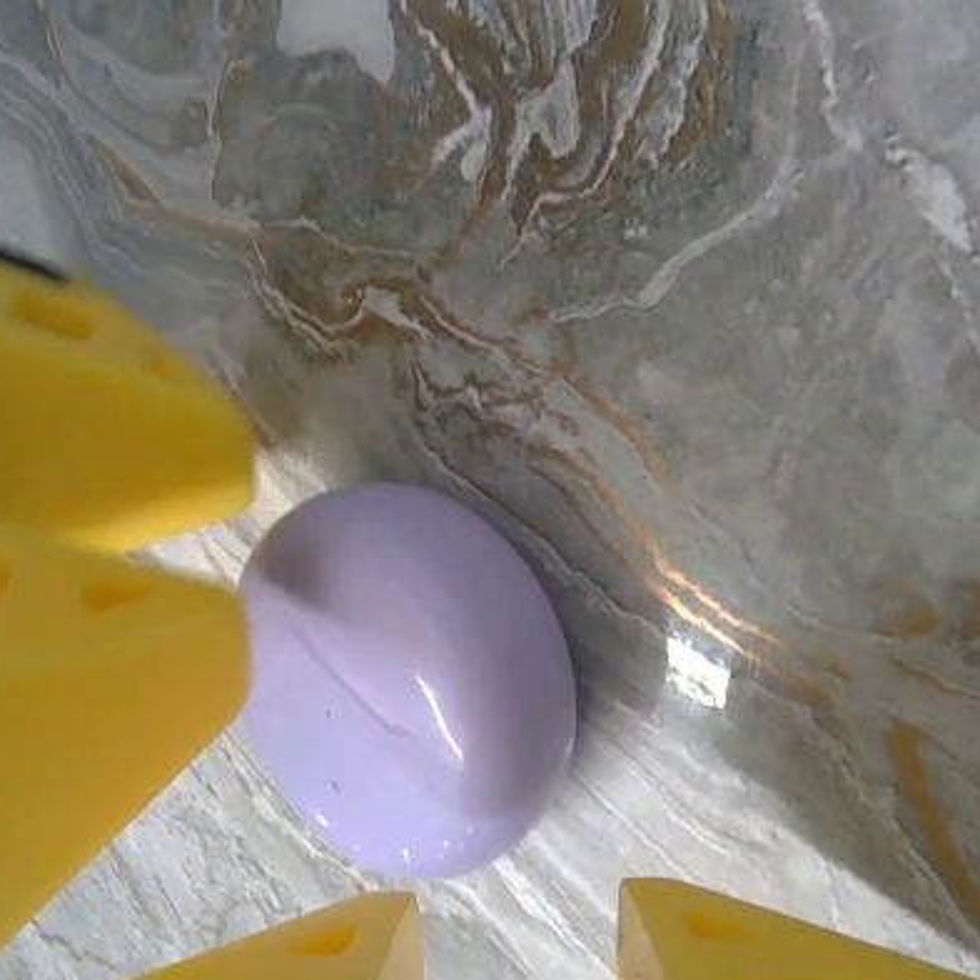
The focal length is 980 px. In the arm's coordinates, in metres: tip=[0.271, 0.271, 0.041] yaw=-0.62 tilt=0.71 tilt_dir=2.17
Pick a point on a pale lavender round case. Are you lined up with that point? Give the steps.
Pale lavender round case: pixel (412, 696)
Spot straight below the gripper: (663, 820)
Error right in the picture ≈ -0.019 m
Error up in the picture ≈ 0.017 m
Picture right, in the arm's axes = (cos(yaw), sin(yaw)) = (cos(-0.62), sin(-0.62)) = (0.814, -0.581)
Picture up, in the arm's axes = (-sin(yaw), cos(yaw)) = (0.581, 0.814)
Move = error right × picture right + error up × picture up = -0.019 × (0.814, -0.581) + 0.017 × (0.581, 0.814) = (-0.006, 0.025) m
New position = tip + move = (0.271, 0.271) + (-0.006, 0.025) = (0.265, 0.296) m
Length of the move = √((-0.006)² + 0.025²) = 0.026 m
Lined up (within 0.02 m)? 0.026 ≥ 0.02, so no
